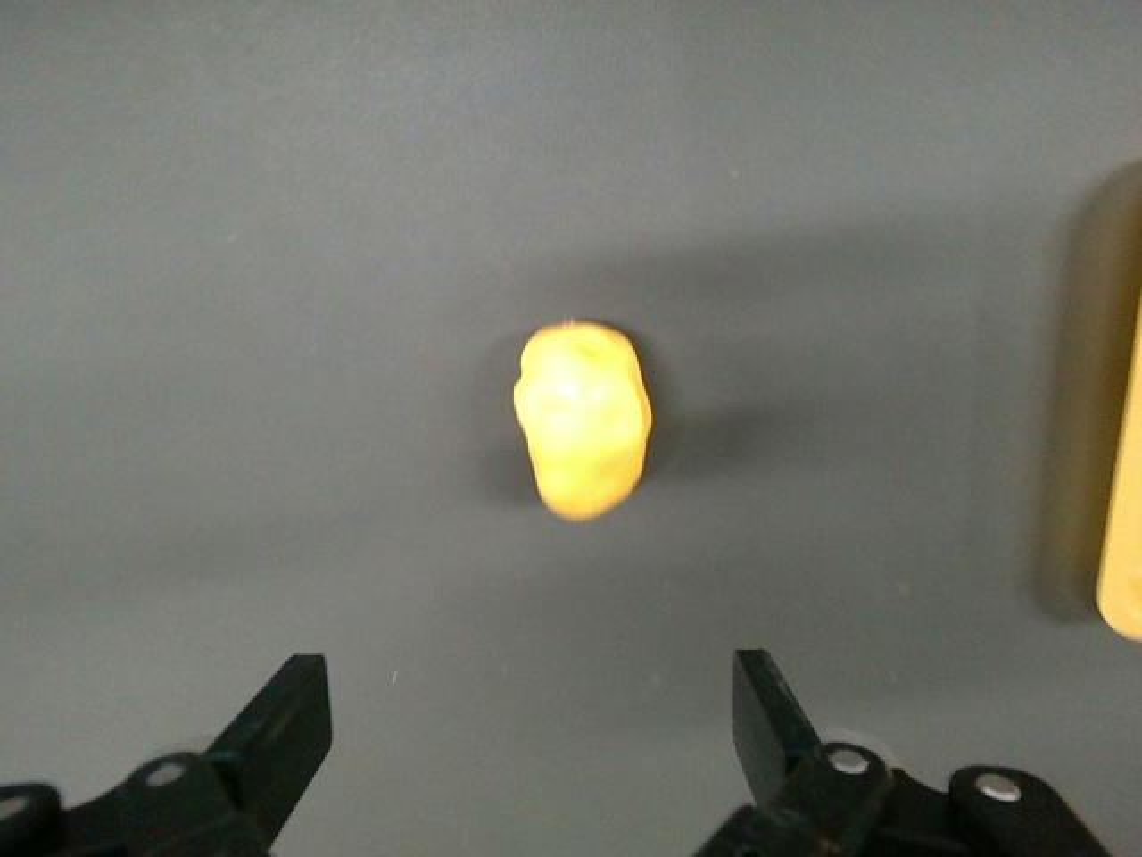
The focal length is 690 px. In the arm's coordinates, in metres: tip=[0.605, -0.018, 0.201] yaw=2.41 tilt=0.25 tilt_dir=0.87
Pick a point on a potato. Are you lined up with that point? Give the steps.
Potato: at (582, 418)
Where the gripper would land: (550, 457)
Error right in the image ≈ 0.015 m
Error up in the image ≈ 0.019 m
Image right, in the arm's axes = (cos(yaw), sin(yaw)) = (cos(2.41), sin(2.41)) = (-0.744, 0.668)
Image up, in the arm's axes = (-sin(yaw), cos(yaw)) = (-0.668, -0.744)
Move = error right * image right + error up * image up = 0.015 * (-0.744, 0.668) + 0.019 * (-0.668, -0.744) = (-0.024, -0.004) m
Goal = tip + move = (0.605, -0.018) + (-0.024, -0.004) = (0.581, -0.022) m
Distance to move = sqrt((-0.024)^2 + (-0.004)^2) = 0.024 m
Lined up (within 0.02 m)? 0.024 >= 0.02, so no
